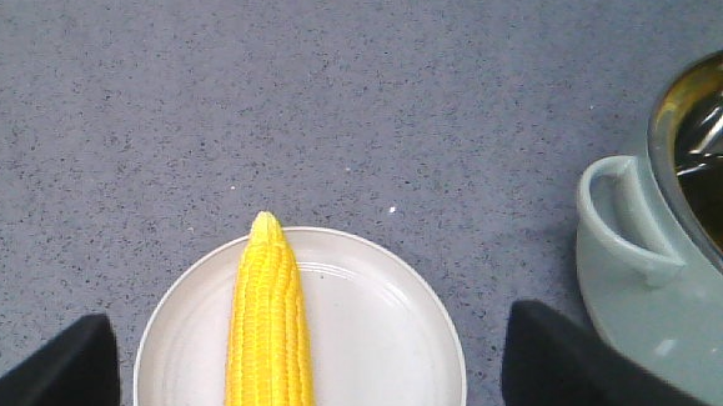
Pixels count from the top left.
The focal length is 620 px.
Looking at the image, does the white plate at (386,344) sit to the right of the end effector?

yes

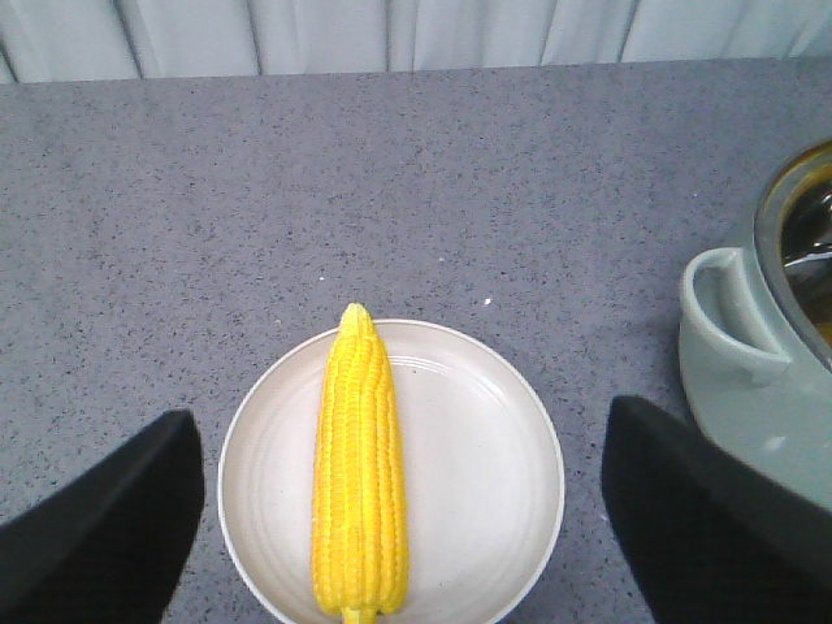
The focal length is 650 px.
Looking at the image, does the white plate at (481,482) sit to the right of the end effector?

yes

